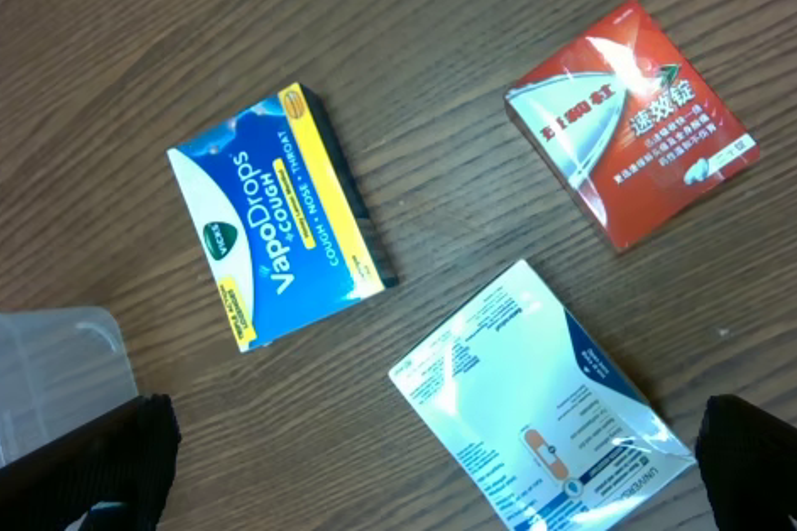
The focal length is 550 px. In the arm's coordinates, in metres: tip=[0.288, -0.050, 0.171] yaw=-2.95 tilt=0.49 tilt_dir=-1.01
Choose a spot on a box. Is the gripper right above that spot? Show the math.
Box: pixel (271, 195)
Going straight down, the gripper lands at: (494, 314)
Offset right in the image ≈ -0.110 m
Offset up in the image ≈ 0.053 m
Image right, in the arm's axes = (cos(yaw), sin(yaw)) = (cos(-2.95), sin(-2.95)) = (-0.982, -0.190)
Image up, in the arm's axes = (-sin(yaw), cos(yaw)) = (0.190, -0.982)
Move = offset right * image right + offset up * image up = -0.110 * (-0.982, -0.190) + 0.053 * (0.190, -0.982) = (0.118, -0.031) m
Goal = tip + move = (0.288, -0.050) + (0.118, -0.031) = (0.406, -0.081) m
Length of the move = sqrt(0.118^2 + (-0.031)^2) = 0.122 m
Lined up (within 0.02 m)? 0.122 >= 0.02, so no
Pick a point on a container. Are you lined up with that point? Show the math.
Container: pixel (7, 377)
Going straight down, the gripper lands at: (494, 314)
Offset right in the image ≈ -0.192 m
Offset up in the image ≈ -0.026 m
Image right, in the arm's axes = (cos(yaw), sin(yaw)) = (cos(-2.95), sin(-2.95)) = (-0.982, -0.190)
Image up, in the arm's axes = (-sin(yaw), cos(yaw)) = (0.190, -0.982)
Move = offset right * image right + offset up * image up = -0.192 * (-0.982, -0.190) + (-0.026) * (0.190, -0.982) = (0.184, 0.062) m
Goal = tip + move = (0.288, -0.050) + (0.184, 0.062) = (0.472, 0.012) m
Length of the move = sqrt(0.184^2 + 0.062^2) = 0.194 m
Lined up (within 0.02 m)? 0.194 >= 0.02, so no
